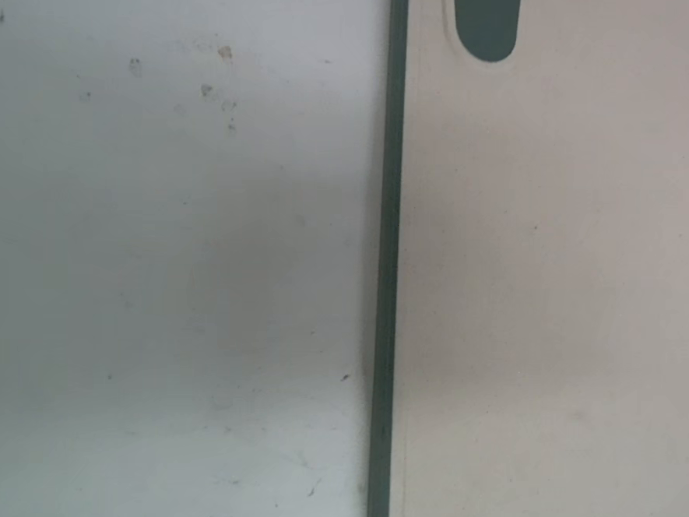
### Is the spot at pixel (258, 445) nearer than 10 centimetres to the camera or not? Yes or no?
no

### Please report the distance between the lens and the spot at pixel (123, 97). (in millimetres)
The distance from the camera to the spot at pixel (123, 97) is 192 millimetres.

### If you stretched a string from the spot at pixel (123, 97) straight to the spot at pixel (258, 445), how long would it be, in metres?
The actual distance between the spot at pixel (123, 97) and the spot at pixel (258, 445) is close to 0.114 metres.

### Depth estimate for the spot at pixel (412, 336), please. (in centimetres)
From where the picture was taken, the spot at pixel (412, 336) is about 19.0 centimetres away.

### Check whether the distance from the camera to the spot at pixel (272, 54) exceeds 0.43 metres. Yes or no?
no

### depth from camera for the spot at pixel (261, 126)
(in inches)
From the lens, the spot at pixel (261, 126) is about 7.7 inches away.

